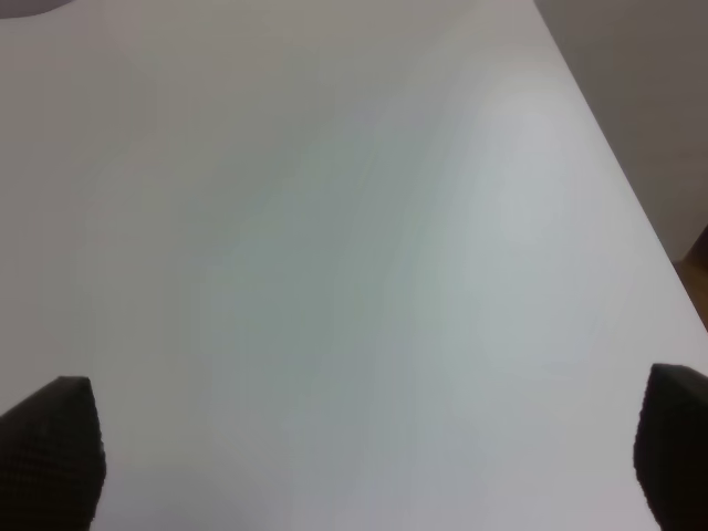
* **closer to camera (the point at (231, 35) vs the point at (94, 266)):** the point at (94, 266)
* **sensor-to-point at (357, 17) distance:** 679mm
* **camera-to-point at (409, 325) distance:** 448mm
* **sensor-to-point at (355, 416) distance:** 404mm
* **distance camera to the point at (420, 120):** 585mm
